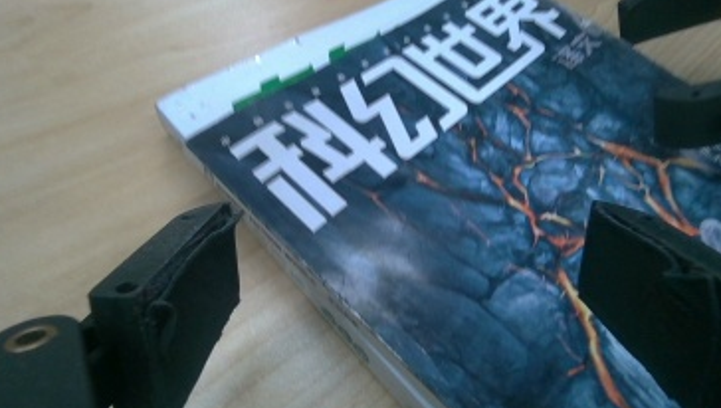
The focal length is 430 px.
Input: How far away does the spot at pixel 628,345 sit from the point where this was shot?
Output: 0.079 meters
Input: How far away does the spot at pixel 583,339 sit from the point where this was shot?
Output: 0.117 meters
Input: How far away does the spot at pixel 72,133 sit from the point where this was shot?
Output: 0.160 meters
